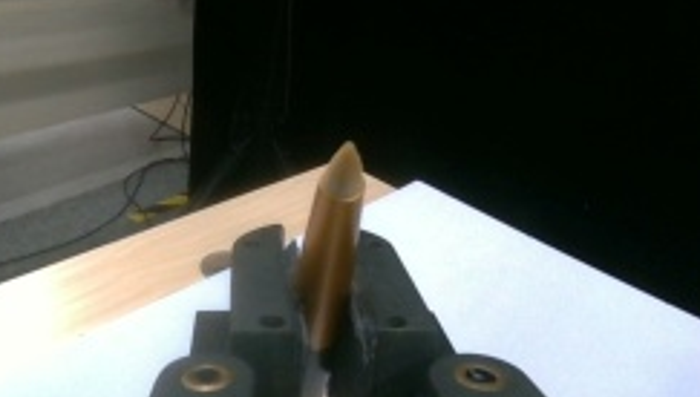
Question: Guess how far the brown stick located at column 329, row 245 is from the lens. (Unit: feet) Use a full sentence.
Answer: From the viewpoint of this photo, the brown stick located at column 329, row 245 is 0.3 feet away.

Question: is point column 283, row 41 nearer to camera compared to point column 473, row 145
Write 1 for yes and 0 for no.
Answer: 0

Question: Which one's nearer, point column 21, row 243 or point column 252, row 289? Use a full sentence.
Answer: Between point column 252, row 289 and point column 21, row 243, the nearer to the camera turns out to be point column 252, row 289.

